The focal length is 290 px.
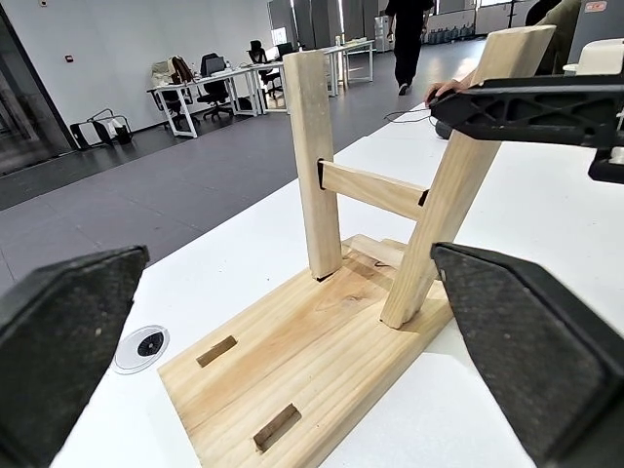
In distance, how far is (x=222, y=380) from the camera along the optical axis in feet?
0.819

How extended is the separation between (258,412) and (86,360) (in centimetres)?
18.4

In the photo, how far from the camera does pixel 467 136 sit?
6.15 inches

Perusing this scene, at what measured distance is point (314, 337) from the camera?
269 mm

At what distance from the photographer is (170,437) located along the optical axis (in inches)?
9.52

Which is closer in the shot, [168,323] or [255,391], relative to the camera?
[255,391]

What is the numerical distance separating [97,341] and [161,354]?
287mm

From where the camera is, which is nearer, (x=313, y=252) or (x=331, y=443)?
(x=331, y=443)

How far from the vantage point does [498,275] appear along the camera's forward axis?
0.218 ft

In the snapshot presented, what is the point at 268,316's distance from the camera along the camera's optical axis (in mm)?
300

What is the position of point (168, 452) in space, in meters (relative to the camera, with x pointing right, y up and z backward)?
(-0.111, -0.161, -0.232)

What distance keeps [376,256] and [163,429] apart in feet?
0.887

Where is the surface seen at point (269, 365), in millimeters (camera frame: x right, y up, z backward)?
(-34, -101, -253)

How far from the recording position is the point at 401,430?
220mm

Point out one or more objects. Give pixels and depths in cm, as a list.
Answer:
- crossbar (375, 190): 23.4 cm

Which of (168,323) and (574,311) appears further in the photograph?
(168,323)

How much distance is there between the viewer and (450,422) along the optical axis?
0.220 metres
